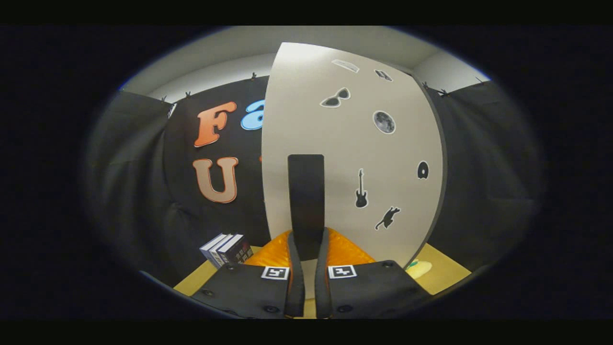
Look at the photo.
Question: Estimate the camera's range to point <210, 104>.
Answer: 75.5 cm

Question: How much distance lies between point <261, 205> and point <209, 128>, point to point?
Answer: 61.7 cm

Question: i need the depth for point <261, 205>
Answer: 78.9 cm

Question: Let me check the distance from point <178, 194> to point <246, 132>.
Answer: 68.8 cm

Question: How far is point <239, 146> from me, looking through this camera?
Answer: 76.6 cm

